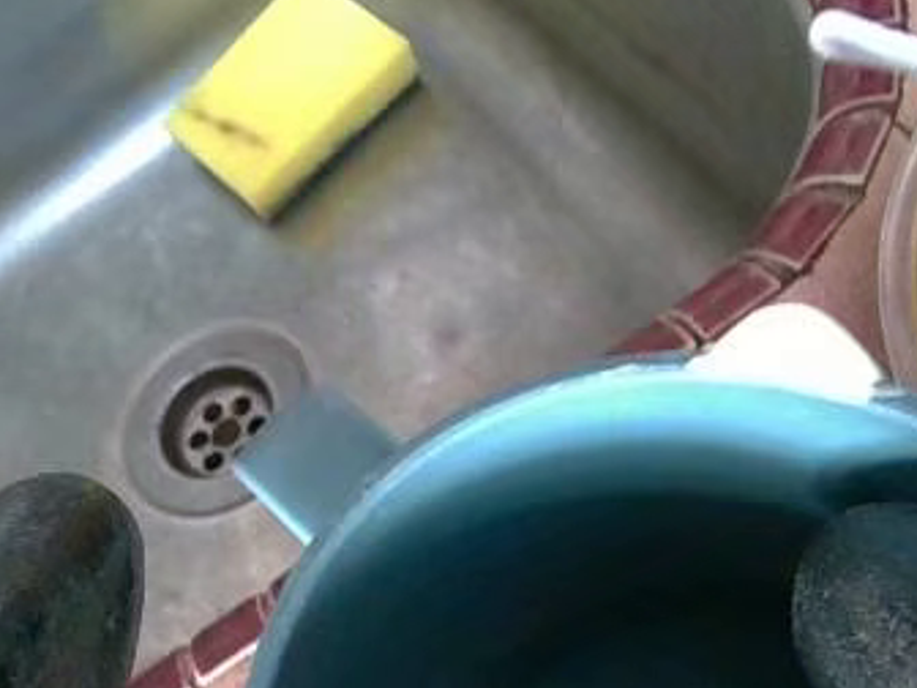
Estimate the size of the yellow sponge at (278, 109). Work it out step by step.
True size ≈ 9.1 cm
Opposite edges: (218, 175), (368, 13)
Apparent size = sqrt((368 - 218)^2 + (175 - 13)^2) = 221 px
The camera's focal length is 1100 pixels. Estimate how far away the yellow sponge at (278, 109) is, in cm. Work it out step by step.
Depth = focal length * true size / apparent size = 1100 * 9.1 / 221 = 45.3 cm
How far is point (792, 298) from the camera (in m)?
0.206
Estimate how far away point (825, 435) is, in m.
0.098
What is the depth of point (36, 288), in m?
0.493
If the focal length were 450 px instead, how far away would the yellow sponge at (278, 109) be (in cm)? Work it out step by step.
Depth = focal length * true size / apparent size = 450 * 9.1 / 221 = 18.5 cm
